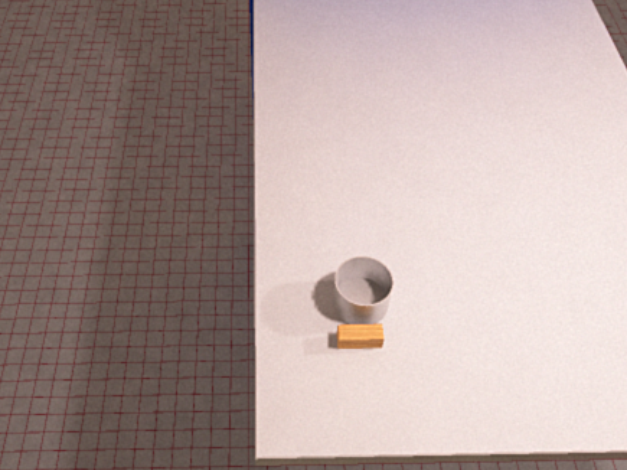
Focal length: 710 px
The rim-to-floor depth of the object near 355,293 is 54 millimetres.
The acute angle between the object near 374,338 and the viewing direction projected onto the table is 83°.
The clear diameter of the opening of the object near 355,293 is 80 millimetres.
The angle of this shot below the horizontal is 54°.
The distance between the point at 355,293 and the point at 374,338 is 91 millimetres.
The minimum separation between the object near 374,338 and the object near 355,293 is 11 millimetres.
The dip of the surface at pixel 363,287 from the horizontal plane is 1°.
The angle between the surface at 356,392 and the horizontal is 0°.
